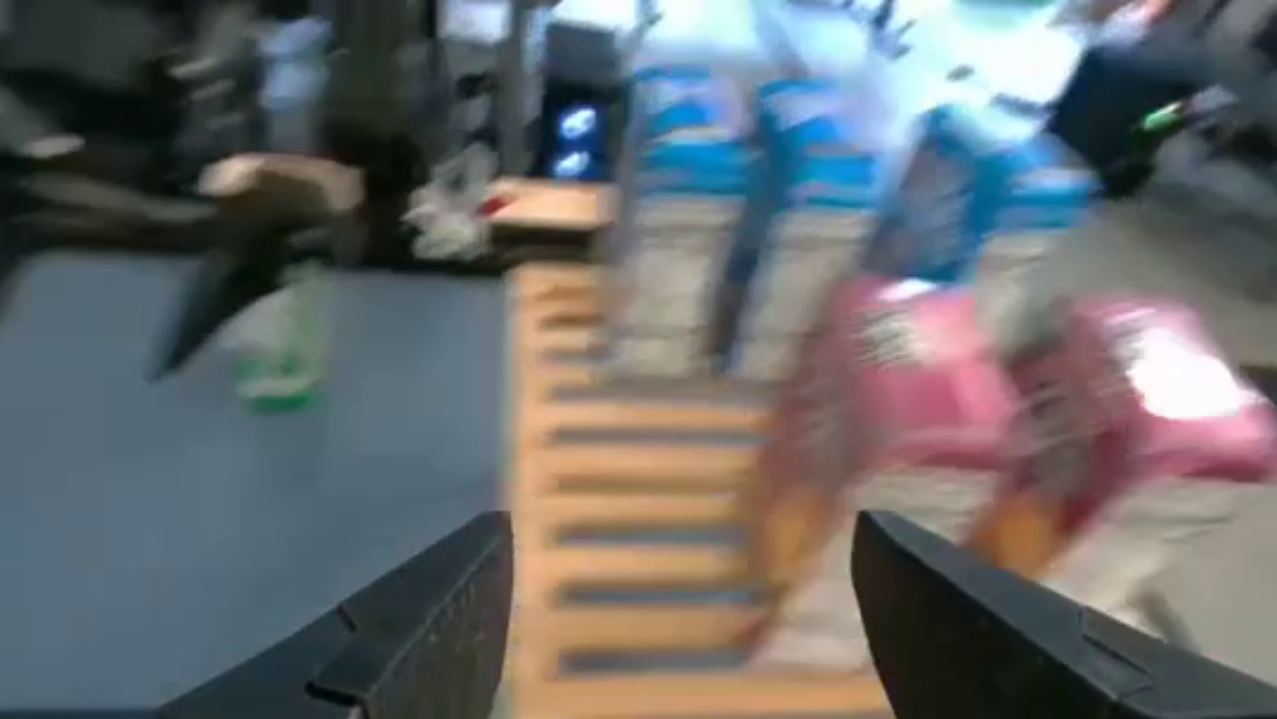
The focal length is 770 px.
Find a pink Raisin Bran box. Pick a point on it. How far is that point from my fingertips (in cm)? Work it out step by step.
Where the fingertips would meet: pixel (703, 555), depth ≈ 10.9 cm
Pink Raisin Bran box: pixel (1157, 436), depth ≈ 20.1 cm
Forward = object depth - fingertip depth = 20.1 - 10.9 = 9.2 cm
Right of the fingertips ≈ 12.9 cm
Down from the fingertips ≈ -1.5 cm
Distance = √(forward² + right² + down²) = √(9.2² + 12.9² + (-1.5)²) = 15.9 cm
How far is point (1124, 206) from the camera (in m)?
3.052
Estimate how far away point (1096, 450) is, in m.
0.222
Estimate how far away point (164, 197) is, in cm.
34.9
